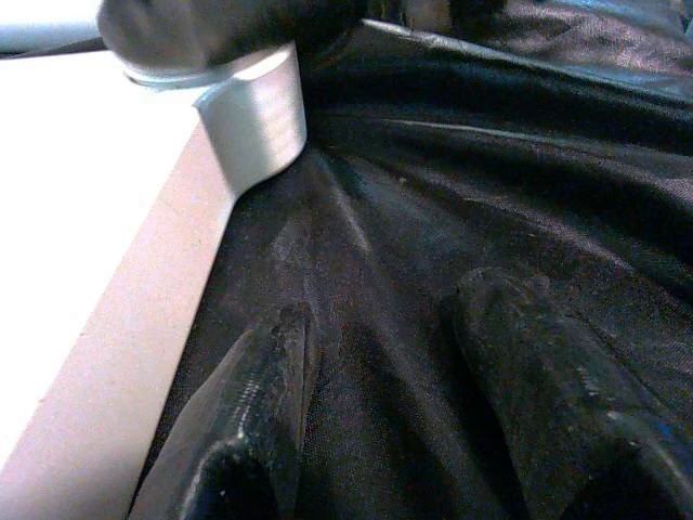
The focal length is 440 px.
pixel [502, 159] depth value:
0.133 m.
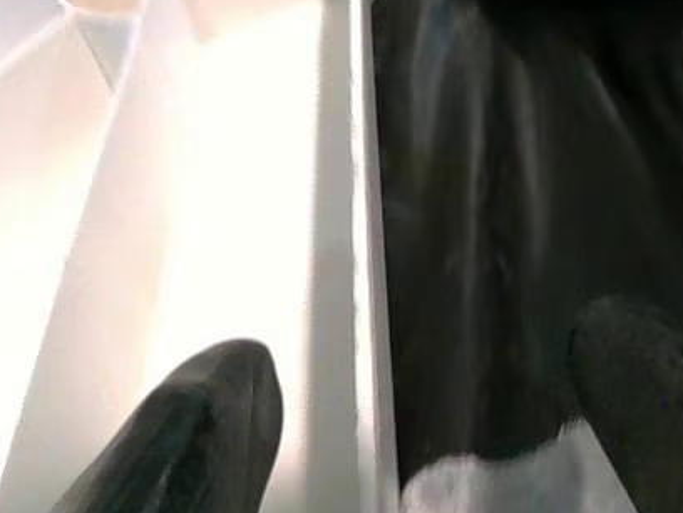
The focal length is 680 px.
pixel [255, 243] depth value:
0.167 m.
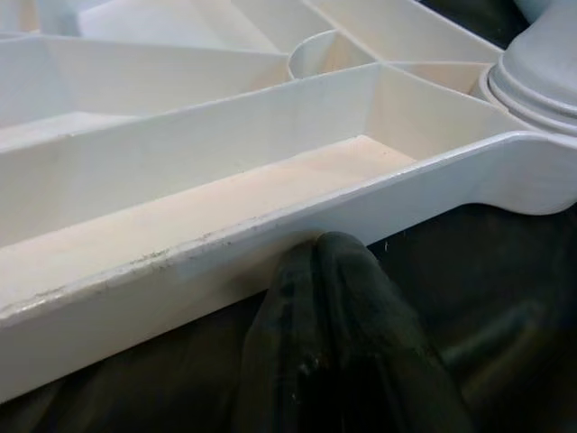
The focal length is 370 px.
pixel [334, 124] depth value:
0.147 m.
